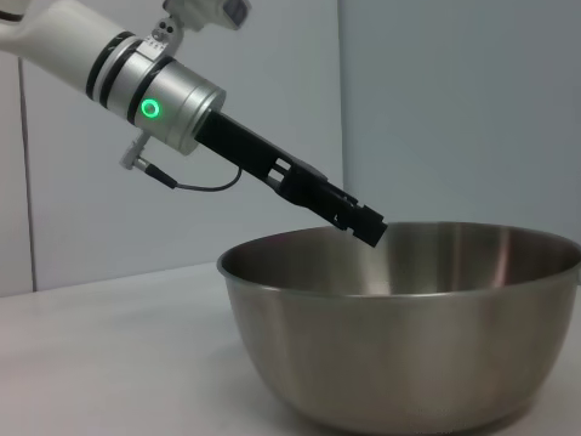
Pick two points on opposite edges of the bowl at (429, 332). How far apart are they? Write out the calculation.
True size: about 17.7 cm
Opposite edges: (241, 333), (568, 324)
Apparent size = sqrt((568 - 241)^2 + (333 - 324)^2) = 327 px
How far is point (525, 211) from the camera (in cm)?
77.9
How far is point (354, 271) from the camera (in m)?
0.553
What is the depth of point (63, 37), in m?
0.503
